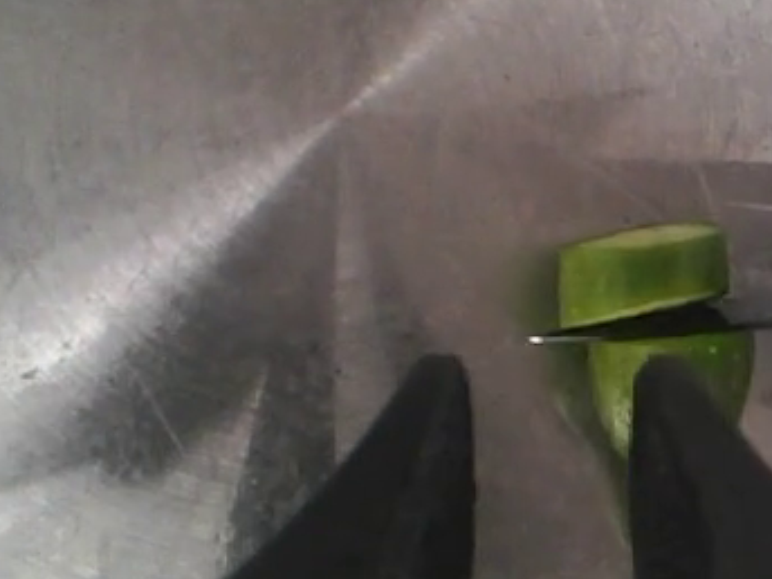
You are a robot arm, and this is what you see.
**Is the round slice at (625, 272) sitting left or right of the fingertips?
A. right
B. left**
A.

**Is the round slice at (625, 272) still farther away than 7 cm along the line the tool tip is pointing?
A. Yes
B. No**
B.

